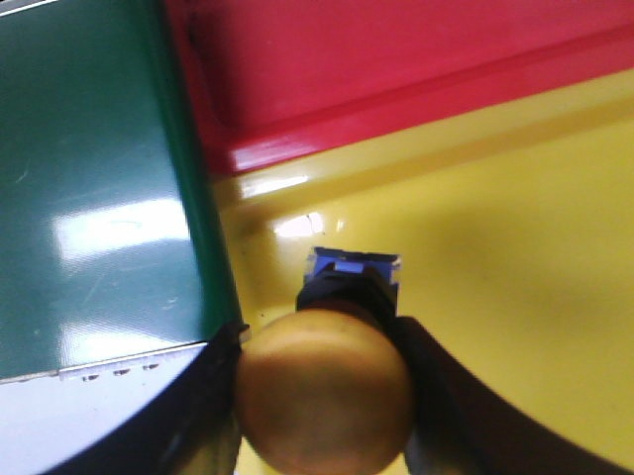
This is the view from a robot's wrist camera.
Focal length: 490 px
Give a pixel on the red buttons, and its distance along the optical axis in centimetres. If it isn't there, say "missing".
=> missing
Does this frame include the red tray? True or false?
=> True
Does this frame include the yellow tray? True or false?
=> True
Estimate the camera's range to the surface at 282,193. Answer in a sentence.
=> It's roughly 24.4 centimeters from the lens.
